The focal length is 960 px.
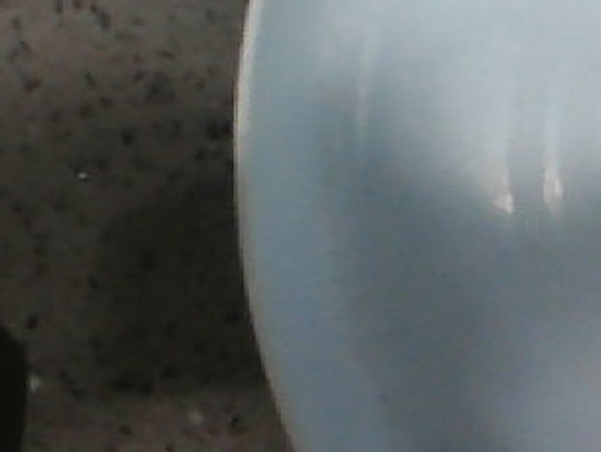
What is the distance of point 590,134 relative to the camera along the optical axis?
13.0 cm

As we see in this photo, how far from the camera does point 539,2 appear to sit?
12.7 centimetres

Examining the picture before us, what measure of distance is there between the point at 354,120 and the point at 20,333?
55 mm

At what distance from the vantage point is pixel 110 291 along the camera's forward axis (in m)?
0.137

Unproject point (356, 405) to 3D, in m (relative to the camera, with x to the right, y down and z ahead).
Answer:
(0.008, 0.025, 0.134)

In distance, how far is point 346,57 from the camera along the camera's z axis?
0.411ft

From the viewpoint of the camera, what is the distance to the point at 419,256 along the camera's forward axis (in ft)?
0.440

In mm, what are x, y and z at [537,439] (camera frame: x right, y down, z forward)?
(34, 30, 138)

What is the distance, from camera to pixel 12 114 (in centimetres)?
13.4

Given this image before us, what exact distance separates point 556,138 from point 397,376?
0.131ft

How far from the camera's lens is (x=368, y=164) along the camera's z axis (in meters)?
0.130

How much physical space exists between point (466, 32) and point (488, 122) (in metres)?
0.013

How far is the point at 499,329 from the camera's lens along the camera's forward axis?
0.445ft

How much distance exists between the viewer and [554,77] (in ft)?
0.422

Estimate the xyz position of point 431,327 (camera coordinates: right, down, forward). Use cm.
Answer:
(1.8, 1.4, 13.6)

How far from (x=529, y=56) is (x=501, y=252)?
2.8 cm

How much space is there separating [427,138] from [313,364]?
0.113ft
